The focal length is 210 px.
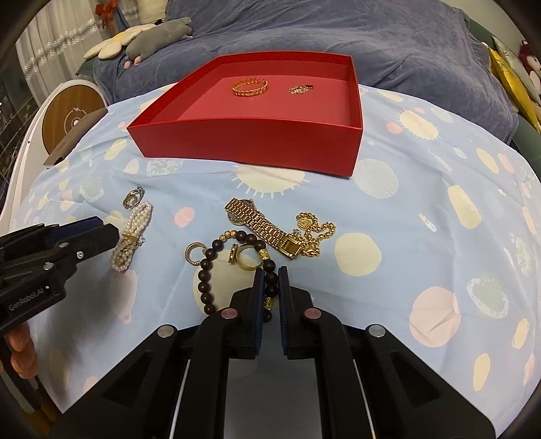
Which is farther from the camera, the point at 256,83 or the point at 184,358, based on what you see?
the point at 256,83

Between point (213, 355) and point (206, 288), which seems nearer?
point (213, 355)

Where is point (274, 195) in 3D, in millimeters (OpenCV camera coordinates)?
(3, -19, 164)

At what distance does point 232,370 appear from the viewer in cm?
10.0

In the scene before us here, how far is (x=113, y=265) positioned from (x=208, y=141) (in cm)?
14.0

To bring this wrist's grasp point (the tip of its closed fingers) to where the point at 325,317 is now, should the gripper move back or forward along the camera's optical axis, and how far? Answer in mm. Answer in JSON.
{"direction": "back", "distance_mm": 56}

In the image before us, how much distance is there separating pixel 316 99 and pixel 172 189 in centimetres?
21.4

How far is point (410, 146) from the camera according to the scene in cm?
18.5

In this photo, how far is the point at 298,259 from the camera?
0.136 m

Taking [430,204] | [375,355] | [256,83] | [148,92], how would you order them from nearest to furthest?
[375,355] < [430,204] < [256,83] < [148,92]

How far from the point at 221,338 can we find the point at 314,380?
7.5cm

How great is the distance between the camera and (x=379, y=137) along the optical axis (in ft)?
0.639

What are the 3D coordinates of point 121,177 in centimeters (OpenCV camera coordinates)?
(-17.9, -5.0, 20.0)

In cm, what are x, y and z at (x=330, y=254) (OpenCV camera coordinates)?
(4.1, 2.4, 13.6)

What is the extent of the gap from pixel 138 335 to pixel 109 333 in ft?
0.112

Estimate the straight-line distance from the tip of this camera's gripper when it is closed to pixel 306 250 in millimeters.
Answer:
29

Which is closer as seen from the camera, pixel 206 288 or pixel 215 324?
pixel 215 324

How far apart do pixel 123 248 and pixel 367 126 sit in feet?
0.914

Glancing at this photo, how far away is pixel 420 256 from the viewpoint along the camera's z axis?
12.5 cm

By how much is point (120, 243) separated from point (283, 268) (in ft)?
0.455

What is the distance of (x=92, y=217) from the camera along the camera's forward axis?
13.2 cm

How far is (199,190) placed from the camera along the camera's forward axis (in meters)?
0.174

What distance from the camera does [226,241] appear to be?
0.147 m

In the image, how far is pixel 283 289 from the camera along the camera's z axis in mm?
96

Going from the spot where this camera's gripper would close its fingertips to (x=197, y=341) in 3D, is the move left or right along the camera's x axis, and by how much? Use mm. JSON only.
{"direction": "left", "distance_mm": 26}

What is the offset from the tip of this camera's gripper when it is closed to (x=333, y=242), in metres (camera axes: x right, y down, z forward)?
(0.043, -0.020, 0.011)

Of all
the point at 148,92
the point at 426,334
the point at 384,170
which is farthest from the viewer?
the point at 148,92
